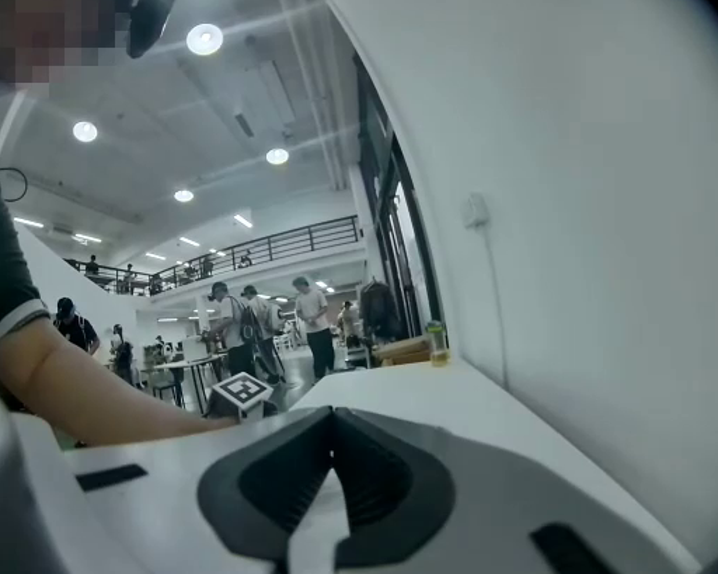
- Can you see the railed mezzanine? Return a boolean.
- True
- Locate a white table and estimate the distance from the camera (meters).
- (x=446, y=397), 0.53 m
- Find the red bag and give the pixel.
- I can't spot any red bag.
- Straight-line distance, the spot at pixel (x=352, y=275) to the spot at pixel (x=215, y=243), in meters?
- 4.48 m
